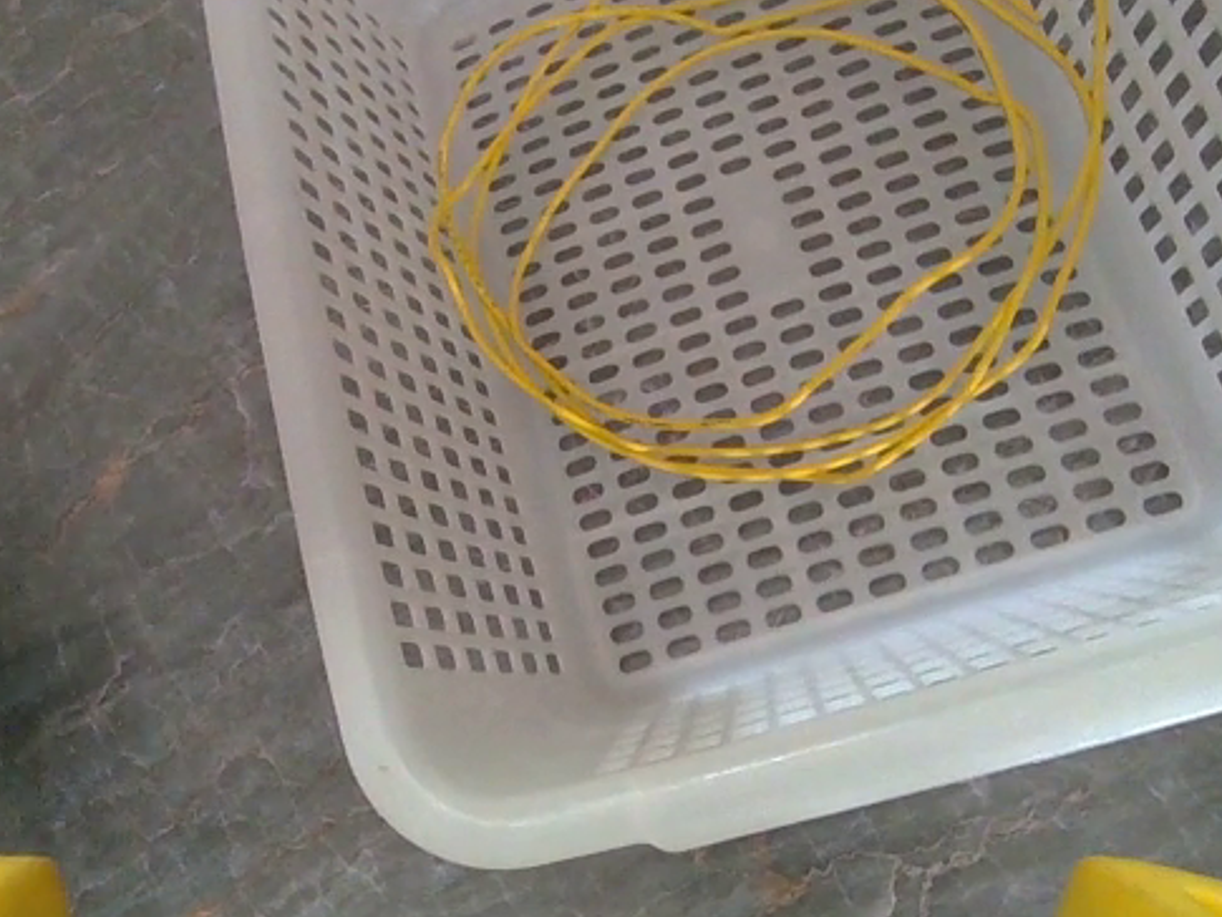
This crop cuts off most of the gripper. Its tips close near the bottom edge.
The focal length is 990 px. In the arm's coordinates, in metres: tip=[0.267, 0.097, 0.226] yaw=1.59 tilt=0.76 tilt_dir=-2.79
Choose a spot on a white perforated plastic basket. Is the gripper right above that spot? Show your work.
White perforated plastic basket: at (590, 651)
Going straight down, the gripper lands at: (722, 846)
Offset right in the image ≈ -0.052 m
Offset up in the image ≈ 0.053 m
Image right, in the arm's axes = (cos(yaw), sin(yaw)) = (cos(1.59), sin(1.59)) = (-0.019, 1.000)
Image up, in the arm's axes = (-sin(yaw), cos(yaw)) = (-1.000, -0.019)
Move = offset right * image right + offset up * image up = -0.052 * (-0.019, 1.000) + 0.053 * (-1.000, -0.019) = (-0.052, -0.053) m
Goal = tip + move = (0.267, 0.097) + (-0.052, -0.053) = (0.215, 0.044) m
Distance to move = sqrt((-0.052)^2 + (-0.053)^2) = 0.074 m
Lined up (within 0.02 m)? 0.074 >= 0.02, so no
